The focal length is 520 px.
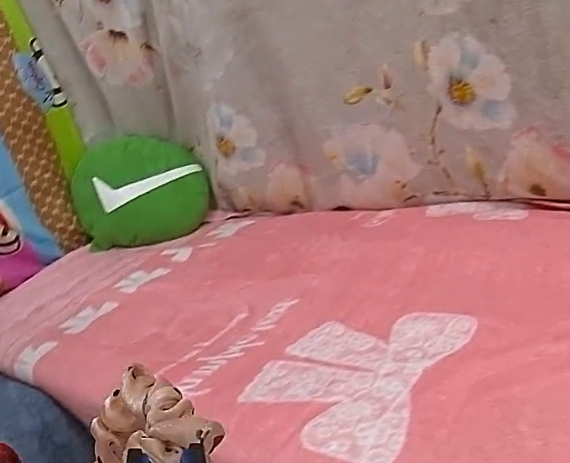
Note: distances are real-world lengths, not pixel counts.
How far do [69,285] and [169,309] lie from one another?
14.51 inches

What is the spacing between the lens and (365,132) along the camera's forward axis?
3.294 feet

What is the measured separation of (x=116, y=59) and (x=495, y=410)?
1.121 metres

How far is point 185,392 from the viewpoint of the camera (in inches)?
23.52

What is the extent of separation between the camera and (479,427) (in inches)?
17.42

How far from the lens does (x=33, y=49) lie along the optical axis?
3.776ft

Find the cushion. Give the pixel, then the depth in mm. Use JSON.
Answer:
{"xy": [142, 189], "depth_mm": 1248}

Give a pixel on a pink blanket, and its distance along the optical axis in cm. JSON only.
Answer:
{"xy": [540, 449], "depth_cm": 39.7}

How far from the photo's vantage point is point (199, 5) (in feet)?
3.399

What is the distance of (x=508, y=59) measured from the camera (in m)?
0.778

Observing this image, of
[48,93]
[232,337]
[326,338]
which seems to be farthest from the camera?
[48,93]

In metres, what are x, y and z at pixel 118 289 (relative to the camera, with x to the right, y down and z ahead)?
(-0.326, 0.111, 0.983)

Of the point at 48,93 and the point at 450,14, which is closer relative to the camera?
the point at 450,14

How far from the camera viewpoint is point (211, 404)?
0.560 m

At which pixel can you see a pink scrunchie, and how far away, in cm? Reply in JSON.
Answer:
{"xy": [154, 423], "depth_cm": 15.2}

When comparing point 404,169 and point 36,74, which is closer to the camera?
point 404,169

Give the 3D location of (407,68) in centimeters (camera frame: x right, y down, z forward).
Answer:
(22.8, -29.5, 88.8)

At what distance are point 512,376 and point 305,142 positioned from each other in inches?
28.13

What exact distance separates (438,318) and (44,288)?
0.870 m

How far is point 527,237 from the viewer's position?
77.4 cm
